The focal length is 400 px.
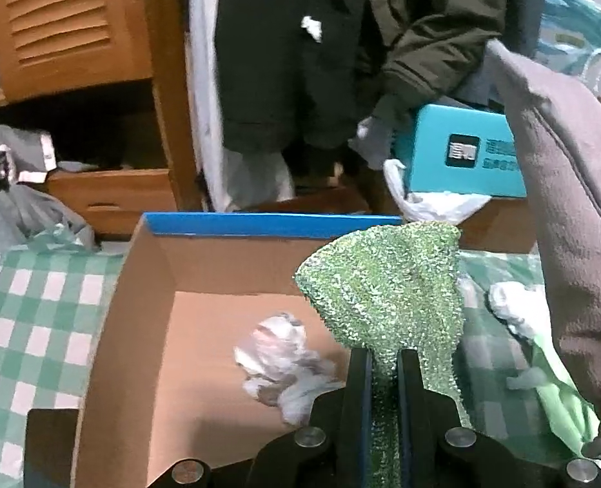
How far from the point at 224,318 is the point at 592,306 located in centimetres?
33.0

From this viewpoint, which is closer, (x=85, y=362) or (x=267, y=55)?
(x=85, y=362)

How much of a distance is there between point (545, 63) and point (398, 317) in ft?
2.03

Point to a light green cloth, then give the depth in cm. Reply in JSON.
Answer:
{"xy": [560, 396], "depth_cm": 30.3}

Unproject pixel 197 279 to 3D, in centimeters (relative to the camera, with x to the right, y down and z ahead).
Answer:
(-10.5, 3.5, 39.0)

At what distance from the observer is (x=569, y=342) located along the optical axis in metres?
0.13

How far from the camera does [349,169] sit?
0.92 m

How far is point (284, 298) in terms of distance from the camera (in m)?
0.40

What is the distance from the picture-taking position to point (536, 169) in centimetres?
12.4

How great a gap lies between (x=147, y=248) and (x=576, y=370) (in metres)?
0.33

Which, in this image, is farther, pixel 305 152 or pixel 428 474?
pixel 305 152

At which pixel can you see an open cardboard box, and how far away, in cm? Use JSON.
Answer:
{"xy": [149, 338], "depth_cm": 33.0}

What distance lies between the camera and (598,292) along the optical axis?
11.5cm

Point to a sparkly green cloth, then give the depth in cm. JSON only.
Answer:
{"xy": [388, 287], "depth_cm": 13.1}

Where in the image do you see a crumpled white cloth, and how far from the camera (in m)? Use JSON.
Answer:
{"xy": [278, 358], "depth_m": 0.322}

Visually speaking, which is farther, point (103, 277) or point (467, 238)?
point (467, 238)

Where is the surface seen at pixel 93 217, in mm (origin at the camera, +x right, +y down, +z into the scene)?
(-514, -66, 875)

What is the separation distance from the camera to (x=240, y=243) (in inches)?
13.61

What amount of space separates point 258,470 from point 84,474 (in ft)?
0.69

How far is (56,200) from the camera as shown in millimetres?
820

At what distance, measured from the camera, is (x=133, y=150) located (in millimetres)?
917
